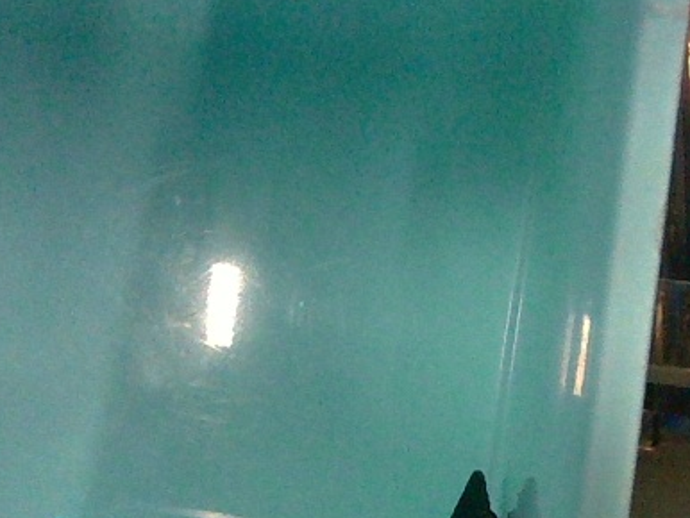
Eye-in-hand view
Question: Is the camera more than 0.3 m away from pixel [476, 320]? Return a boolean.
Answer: False

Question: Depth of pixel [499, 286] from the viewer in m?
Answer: Around 0.154 m.

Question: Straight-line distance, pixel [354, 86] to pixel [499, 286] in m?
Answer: Around 0.059 m.

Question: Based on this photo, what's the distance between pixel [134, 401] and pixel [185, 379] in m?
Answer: Around 0.013 m.

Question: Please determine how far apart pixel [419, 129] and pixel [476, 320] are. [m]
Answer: Around 0.046 m.

